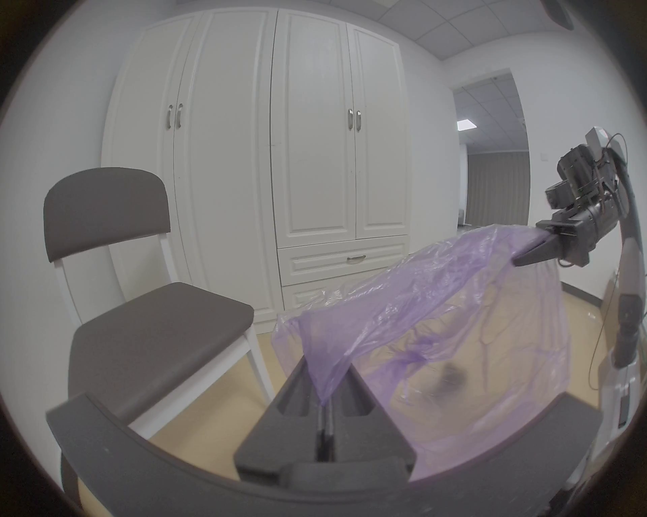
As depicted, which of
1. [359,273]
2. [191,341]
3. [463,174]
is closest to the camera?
[191,341]

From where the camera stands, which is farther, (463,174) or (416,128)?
(463,174)

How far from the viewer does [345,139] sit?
2.361ft

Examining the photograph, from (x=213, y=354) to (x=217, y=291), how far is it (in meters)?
0.567

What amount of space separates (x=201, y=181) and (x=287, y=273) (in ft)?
1.768

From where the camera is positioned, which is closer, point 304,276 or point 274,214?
point 274,214

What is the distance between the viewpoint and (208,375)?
231 mm

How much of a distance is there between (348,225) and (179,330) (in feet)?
2.548

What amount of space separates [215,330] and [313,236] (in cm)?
60.5

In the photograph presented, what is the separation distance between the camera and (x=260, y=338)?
827 mm

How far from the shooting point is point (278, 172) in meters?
0.666

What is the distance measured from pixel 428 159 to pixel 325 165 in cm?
158.8

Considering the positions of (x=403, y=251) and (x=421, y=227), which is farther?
(x=421, y=227)

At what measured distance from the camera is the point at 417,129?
1431 mm

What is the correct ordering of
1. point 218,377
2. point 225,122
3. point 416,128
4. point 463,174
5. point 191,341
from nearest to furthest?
point 191,341, point 218,377, point 225,122, point 416,128, point 463,174

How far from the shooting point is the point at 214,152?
1.806 ft

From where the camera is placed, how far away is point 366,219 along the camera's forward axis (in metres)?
0.879

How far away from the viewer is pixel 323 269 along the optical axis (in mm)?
861

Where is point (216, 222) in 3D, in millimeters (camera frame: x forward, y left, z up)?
(633, 431, 147)

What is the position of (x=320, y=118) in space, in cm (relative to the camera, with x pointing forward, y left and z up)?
(65.0, 1.0, 63.2)

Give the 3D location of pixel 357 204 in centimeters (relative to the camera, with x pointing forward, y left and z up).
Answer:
(83.9, -17.3, 27.1)

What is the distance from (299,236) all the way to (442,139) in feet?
7.208

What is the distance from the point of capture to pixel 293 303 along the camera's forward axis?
0.862 meters
